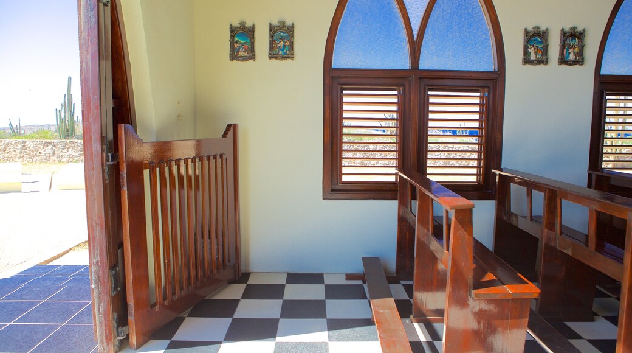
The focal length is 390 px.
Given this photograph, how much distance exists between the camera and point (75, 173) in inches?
294

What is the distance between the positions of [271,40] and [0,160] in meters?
7.13

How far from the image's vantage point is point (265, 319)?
2.70 m

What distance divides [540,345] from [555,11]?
2847mm

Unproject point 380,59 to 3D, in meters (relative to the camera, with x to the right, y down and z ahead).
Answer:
(0.58, -1.06, 3.49)

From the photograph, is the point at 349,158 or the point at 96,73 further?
the point at 349,158

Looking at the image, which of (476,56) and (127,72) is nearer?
(127,72)

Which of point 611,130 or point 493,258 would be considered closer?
point 493,258

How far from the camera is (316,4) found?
340cm

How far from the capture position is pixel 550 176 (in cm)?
362

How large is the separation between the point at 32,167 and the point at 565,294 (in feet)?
28.2

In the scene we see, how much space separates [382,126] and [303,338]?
6.41 ft

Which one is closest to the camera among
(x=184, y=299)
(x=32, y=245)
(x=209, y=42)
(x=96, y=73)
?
(x=96, y=73)

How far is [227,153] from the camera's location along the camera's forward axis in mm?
3213

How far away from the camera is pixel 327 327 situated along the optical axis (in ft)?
8.47

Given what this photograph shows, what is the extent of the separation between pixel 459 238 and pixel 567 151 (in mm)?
2434

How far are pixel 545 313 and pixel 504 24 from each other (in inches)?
96.6

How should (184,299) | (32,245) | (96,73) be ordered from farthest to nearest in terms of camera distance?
1. (32,245)
2. (184,299)
3. (96,73)

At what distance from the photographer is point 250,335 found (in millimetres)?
2475

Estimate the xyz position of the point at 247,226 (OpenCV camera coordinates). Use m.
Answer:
(-0.63, 0.46, 3.56)

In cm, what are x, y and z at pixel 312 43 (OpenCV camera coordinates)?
(-3, -118, 343)

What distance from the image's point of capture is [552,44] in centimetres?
349

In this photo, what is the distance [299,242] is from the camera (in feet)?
11.8
